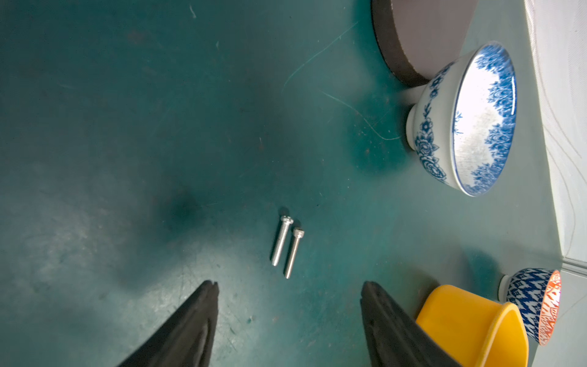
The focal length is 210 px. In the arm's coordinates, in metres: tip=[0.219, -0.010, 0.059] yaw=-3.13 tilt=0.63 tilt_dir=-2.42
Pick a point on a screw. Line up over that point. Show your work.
Screw: pixel (286, 219)
Spot straight below the gripper: (255, 253)
Error right in the image ≈ 0.021 m
Error up in the image ≈ 0.019 m
Image right, in the arm's axes = (cos(yaw), sin(yaw)) = (cos(-3.13), sin(-3.13)) = (-1.000, -0.012)
Image up, in the arm's axes = (-sin(yaw), cos(yaw)) = (0.012, -1.000)
Move = error right · image right + error up · image up = 0.021 · (-1.000, -0.012) + 0.019 · (0.012, -1.000) = (-0.021, -0.019) m
Target = tip + move = (0.219, -0.010) + (-0.021, -0.019) = (0.198, -0.029) m
Distance to move = √((-0.021)² + (-0.019)²) = 0.028 m
Lined up before moving (within 0.02 m)? 0.028 ≥ 0.02, so no
